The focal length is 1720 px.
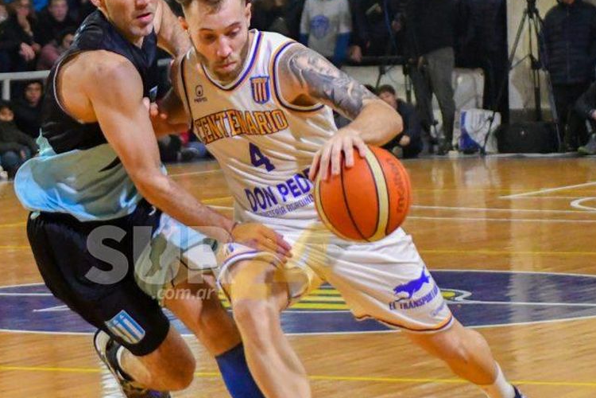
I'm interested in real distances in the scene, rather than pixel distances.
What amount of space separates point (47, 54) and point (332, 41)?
3756 millimetres

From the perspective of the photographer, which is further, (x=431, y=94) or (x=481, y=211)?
(x=431, y=94)

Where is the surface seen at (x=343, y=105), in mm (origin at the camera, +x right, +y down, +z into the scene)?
(132, -270, 5019)

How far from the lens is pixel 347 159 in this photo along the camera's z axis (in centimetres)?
474

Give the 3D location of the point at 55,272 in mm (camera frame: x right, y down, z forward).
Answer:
(-798, 241, 5637)

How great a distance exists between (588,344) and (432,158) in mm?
12856

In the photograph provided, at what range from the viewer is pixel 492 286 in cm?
952

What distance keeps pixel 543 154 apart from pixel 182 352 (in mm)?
15349

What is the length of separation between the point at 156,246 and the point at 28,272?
5537 millimetres

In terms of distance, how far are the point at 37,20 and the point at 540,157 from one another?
6.05 m

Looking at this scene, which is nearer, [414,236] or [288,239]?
[288,239]

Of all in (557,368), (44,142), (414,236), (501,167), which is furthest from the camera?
(501,167)

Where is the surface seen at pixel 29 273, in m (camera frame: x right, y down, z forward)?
(-1.69, 0.47, 10.78)

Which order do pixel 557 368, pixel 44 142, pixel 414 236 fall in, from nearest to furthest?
pixel 44 142 < pixel 557 368 < pixel 414 236

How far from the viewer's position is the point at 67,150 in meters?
5.57

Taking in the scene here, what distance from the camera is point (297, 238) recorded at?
5.22 meters

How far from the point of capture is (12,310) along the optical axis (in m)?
9.24

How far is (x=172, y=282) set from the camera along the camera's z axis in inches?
211

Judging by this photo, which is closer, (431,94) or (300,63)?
(300,63)

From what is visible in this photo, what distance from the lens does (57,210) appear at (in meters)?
5.62

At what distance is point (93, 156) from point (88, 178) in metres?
0.08

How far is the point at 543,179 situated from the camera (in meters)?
16.9

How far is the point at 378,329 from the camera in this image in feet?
27.3
